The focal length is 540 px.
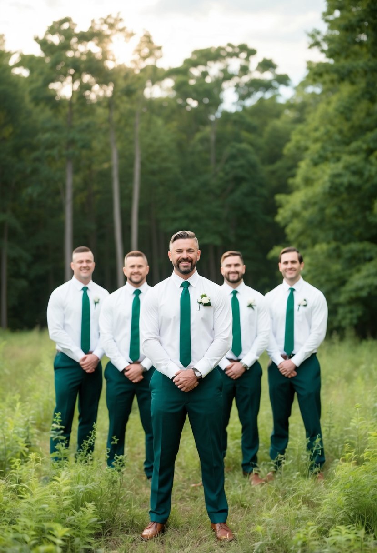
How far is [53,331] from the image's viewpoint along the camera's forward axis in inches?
242

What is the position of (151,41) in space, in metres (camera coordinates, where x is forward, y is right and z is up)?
(29.45, -2.02, 12.74)

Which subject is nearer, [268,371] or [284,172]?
[268,371]

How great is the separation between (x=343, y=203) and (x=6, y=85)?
66.5 ft

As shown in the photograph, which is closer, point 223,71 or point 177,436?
point 177,436

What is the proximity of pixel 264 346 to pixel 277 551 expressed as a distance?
2.48m

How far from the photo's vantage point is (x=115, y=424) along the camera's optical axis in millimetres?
6027

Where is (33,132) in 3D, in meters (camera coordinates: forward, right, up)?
(31.81, -9.06, 8.46)

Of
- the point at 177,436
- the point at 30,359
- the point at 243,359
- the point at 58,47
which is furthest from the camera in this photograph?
the point at 58,47

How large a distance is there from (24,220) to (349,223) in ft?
76.3

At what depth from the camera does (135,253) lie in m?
6.11

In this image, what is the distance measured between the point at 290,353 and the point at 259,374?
43 cm

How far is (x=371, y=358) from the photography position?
12438 mm

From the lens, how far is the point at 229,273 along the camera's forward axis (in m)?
6.37

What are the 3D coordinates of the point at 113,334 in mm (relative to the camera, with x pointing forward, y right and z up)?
(6113, -850, -647)

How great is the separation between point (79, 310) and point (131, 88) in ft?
81.9

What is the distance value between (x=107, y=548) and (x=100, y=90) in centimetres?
2846

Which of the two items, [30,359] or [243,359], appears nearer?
[243,359]

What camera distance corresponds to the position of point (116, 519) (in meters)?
4.79

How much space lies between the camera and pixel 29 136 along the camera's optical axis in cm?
3161

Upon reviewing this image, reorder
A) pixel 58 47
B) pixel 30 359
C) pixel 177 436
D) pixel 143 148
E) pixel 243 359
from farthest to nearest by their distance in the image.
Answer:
pixel 143 148 > pixel 58 47 > pixel 30 359 > pixel 243 359 > pixel 177 436

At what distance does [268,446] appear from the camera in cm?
704

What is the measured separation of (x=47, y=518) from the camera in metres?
4.06
